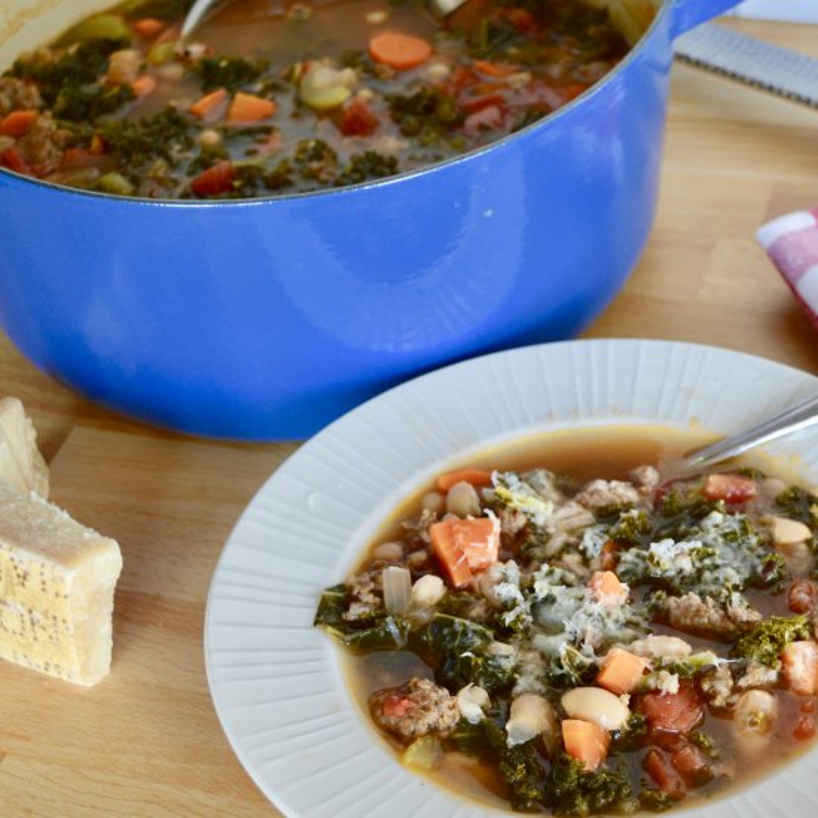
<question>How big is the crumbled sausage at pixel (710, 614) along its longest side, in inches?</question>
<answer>1.1 inches</answer>
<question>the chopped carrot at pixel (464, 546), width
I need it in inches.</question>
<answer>0.7 inches</answer>
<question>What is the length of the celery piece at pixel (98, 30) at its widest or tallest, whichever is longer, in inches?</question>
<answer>1.0 inches</answer>
